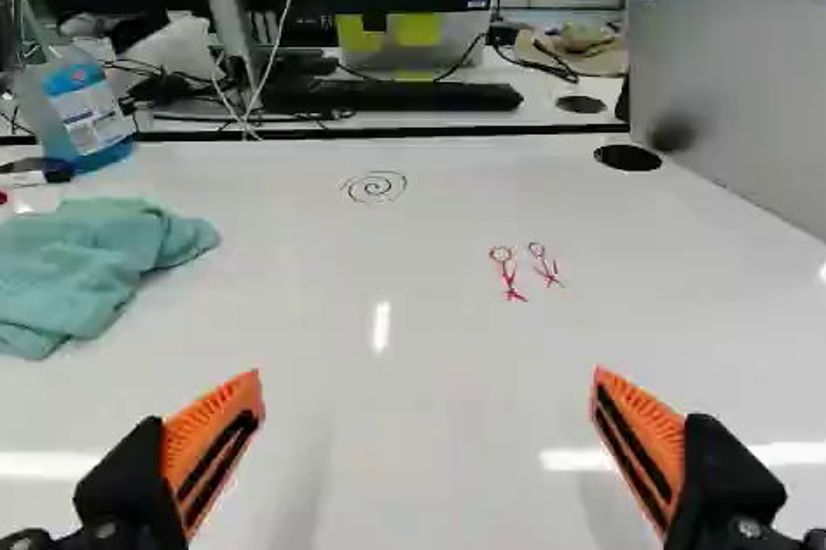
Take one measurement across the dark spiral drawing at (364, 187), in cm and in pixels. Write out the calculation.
Real size ≈ 8.0 cm
Endpoints: (341, 187), (406, 187)
Size in pixels = 406 - 341 = 65 px
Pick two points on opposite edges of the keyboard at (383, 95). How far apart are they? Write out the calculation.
Real size ≈ 43.3 cm
Endpoints: (262, 96), (519, 94)
Size in pixels = √((519 - 262)² + (96 - 94)²) = 257 px
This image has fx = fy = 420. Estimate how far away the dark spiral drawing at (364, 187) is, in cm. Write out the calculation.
Distance from the camera = focal length × real size / size in pixels = 420 × 8.0 / 65 = 51.7 cm
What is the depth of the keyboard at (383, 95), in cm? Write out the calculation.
Distance from the camera = focal length × real size / size in pixels = 420 × 43.3 / 257 = 70.8 cm
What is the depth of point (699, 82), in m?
0.468
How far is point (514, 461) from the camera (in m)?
0.232
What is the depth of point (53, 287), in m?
0.329
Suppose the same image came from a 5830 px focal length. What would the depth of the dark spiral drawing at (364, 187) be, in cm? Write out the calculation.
Distance from the camera = focal length × real size / size in pixels = 5830 × 8.0 / 65 = 717.5 cm
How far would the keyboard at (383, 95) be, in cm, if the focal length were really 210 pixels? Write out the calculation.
Distance from the camera = focal length × real size / size in pixels = 210 × 43.3 / 257 = 35.4 cm
